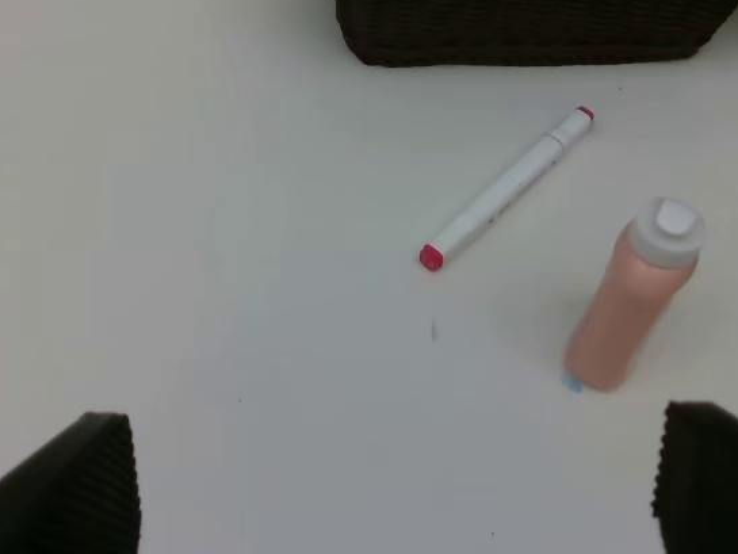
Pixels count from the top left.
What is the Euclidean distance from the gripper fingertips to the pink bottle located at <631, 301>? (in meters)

0.255 m

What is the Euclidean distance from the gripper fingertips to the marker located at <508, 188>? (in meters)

0.351 m

